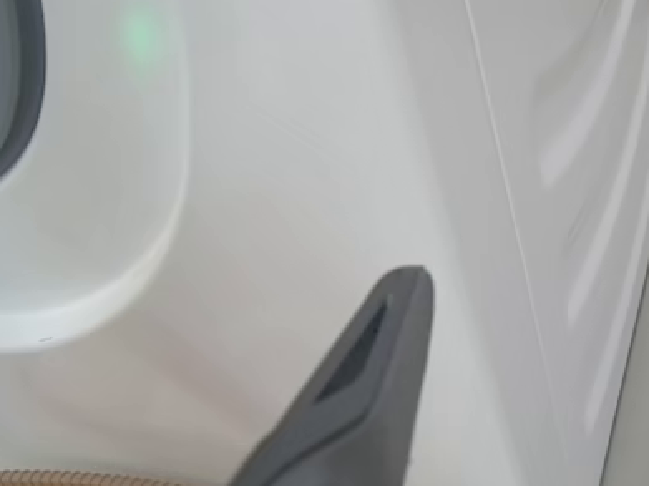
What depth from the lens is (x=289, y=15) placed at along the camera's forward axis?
226 millimetres

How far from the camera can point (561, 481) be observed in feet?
1.286

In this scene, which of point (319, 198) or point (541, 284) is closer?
point (319, 198)

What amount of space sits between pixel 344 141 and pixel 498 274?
0.281ft

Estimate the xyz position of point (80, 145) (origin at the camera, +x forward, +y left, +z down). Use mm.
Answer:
(338, 88, -38)

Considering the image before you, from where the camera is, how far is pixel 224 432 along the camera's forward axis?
1.349 ft

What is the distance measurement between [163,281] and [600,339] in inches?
9.38

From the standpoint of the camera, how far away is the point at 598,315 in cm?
44.2

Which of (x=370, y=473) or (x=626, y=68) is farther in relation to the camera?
(x=626, y=68)

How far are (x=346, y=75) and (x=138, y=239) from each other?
147 mm

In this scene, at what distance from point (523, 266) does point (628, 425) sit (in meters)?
0.255

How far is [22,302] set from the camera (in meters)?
0.431

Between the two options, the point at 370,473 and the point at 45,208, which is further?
the point at 45,208

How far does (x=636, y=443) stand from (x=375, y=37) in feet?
1.271

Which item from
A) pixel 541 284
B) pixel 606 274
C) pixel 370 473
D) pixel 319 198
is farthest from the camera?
pixel 606 274

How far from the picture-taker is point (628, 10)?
0.454 metres

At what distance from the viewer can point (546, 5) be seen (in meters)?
0.318

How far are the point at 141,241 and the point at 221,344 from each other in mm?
52

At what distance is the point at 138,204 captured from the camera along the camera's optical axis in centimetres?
34.0

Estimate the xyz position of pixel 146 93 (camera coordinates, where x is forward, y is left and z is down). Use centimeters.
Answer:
(29.8, 5.8, -5.1)

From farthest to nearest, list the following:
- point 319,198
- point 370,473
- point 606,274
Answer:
point 606,274, point 319,198, point 370,473

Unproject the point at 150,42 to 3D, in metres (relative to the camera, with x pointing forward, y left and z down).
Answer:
(0.280, 0.054, -0.064)

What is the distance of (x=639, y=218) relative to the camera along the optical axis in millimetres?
537
